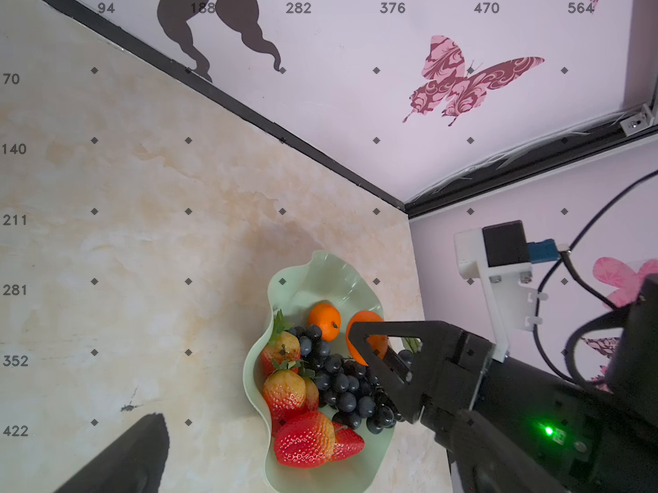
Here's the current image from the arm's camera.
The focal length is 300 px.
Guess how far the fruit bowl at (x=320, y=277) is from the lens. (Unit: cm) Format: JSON {"result_cm": 35.1}
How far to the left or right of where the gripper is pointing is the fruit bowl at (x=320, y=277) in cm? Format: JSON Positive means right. {"right_cm": 1.8}
